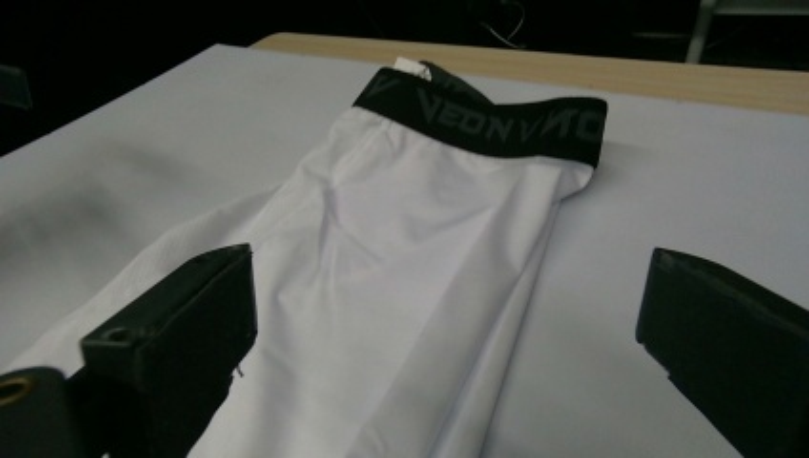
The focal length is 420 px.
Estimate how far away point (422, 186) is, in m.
0.242
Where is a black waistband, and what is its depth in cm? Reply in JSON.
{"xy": [552, 128], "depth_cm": 22.5}
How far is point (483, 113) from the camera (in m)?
0.263
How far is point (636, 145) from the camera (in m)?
0.247
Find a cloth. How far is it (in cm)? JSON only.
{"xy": [397, 235], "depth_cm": 22.1}
